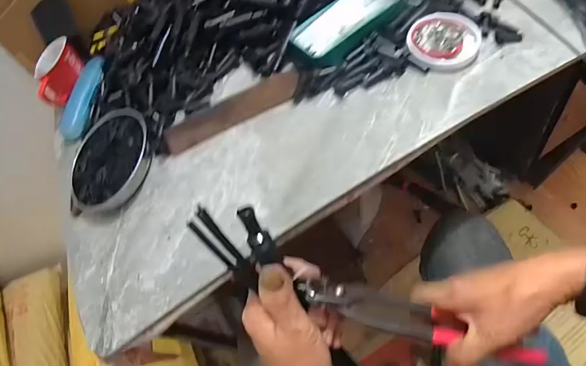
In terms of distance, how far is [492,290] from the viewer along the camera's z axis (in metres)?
0.254

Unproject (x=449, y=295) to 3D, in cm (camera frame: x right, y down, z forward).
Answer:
(11.4, 8.5, 28.1)

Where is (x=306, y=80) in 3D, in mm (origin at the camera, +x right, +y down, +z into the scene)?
(12, -123, 488)

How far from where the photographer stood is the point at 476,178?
113.8 cm

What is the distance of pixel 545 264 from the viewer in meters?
0.238

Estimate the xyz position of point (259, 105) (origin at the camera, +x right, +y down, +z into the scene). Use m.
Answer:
(-0.044, -0.093, 0.498)

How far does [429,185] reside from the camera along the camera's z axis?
1.259m

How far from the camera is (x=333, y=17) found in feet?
1.661

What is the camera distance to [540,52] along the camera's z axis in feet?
1.426

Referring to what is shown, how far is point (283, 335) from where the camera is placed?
28.4 centimetres

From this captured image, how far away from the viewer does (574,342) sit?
2.885 feet

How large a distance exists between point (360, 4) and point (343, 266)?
2.650 feet

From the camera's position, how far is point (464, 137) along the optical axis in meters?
1.119
